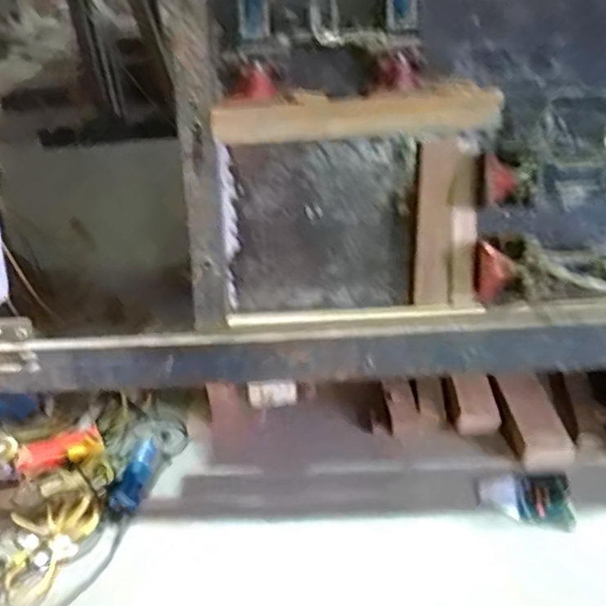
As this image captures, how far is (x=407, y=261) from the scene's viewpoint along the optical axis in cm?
145.3

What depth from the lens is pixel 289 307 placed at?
1489mm

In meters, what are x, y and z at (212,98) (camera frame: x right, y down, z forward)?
(-0.184, -0.415, 1.299)

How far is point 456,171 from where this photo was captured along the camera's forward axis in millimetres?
1375

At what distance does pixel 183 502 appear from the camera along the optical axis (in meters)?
1.509

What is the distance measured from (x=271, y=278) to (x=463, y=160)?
1.586 ft

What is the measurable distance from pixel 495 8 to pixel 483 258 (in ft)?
1.558

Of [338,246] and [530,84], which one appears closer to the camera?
[530,84]

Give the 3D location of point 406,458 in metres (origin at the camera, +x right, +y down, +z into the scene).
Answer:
(0.247, 0.374, 1.570)

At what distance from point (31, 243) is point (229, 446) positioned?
1126 millimetres

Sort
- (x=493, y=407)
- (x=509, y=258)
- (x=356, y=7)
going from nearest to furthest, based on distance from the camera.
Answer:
1. (x=356, y=7)
2. (x=509, y=258)
3. (x=493, y=407)

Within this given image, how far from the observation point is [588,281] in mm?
1254

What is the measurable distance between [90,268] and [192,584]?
126.3cm

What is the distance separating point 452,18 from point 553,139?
12.14 inches

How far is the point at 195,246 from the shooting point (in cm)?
139.3

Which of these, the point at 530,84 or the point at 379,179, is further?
the point at 379,179

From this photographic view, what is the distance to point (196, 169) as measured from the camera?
1.328 m

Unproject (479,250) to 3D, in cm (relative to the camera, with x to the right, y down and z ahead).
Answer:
(36.4, -10.9, 136.3)

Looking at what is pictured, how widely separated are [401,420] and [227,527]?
49.3 cm

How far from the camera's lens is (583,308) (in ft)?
4.351

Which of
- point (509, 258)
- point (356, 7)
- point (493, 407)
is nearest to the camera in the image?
point (356, 7)

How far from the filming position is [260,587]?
4.352 ft
